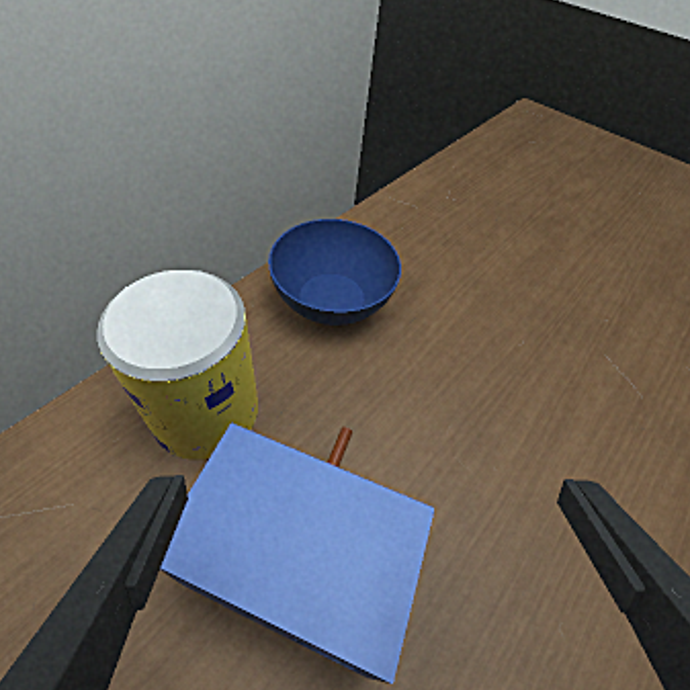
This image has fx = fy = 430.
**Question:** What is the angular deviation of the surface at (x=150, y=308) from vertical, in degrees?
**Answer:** Around 90 degrees.

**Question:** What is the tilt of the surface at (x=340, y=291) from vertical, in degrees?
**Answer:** Around 90 degrees.

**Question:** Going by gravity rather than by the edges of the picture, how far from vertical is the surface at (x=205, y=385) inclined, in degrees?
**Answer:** Around 0 degrees.

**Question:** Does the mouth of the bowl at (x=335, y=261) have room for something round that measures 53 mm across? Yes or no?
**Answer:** Yes.

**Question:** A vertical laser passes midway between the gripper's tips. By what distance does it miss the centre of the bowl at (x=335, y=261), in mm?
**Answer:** Around 222 mm.

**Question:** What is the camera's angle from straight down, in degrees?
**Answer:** Around 36 degrees.

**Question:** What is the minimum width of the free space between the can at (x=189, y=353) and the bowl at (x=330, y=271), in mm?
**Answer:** Around 55 mm.

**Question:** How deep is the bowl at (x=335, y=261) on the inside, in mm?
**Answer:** Around 44 mm.

